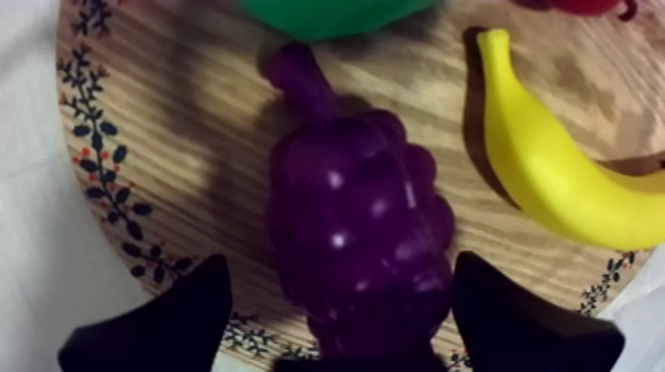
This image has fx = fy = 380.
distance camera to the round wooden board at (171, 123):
13.3 centimetres
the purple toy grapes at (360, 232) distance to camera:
9.1 centimetres
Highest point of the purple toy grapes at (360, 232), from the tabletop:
6.8 centimetres
